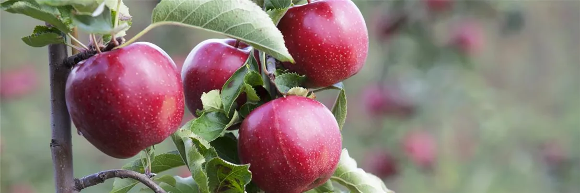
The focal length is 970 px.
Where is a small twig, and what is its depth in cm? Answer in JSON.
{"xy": [89, 53], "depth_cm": 65.0}
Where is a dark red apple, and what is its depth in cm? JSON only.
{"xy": [126, 99], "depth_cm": 63.7}
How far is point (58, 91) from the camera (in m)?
0.669
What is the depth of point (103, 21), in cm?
59.3
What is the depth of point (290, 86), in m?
0.730
